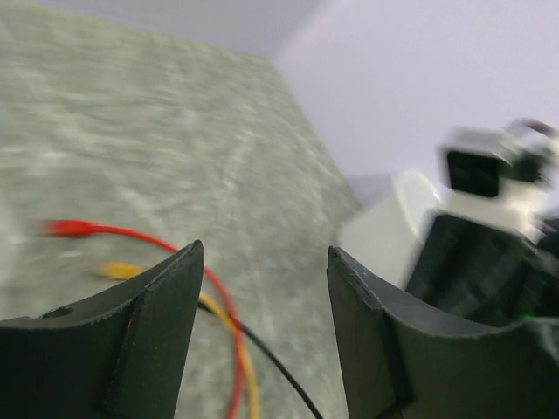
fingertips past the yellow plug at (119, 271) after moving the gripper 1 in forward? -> no
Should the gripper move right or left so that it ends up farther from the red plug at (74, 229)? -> right
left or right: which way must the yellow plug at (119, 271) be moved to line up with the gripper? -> right
